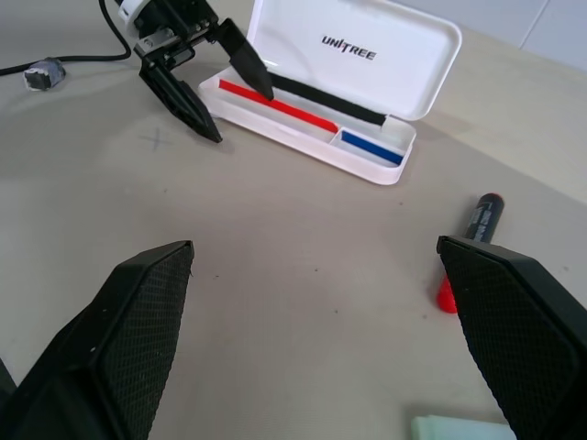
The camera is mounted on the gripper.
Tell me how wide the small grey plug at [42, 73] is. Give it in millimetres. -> 34mm.
